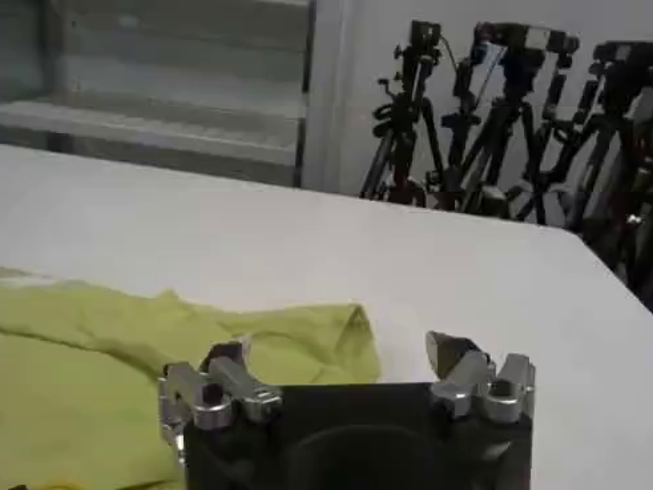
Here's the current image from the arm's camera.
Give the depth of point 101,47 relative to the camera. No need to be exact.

about 1.4 metres

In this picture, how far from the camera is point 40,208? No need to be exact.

about 0.5 metres

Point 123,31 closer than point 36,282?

no

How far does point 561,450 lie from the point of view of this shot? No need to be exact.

about 0.3 metres

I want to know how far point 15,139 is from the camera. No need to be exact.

about 1.4 metres

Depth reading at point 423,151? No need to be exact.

about 1.5 metres

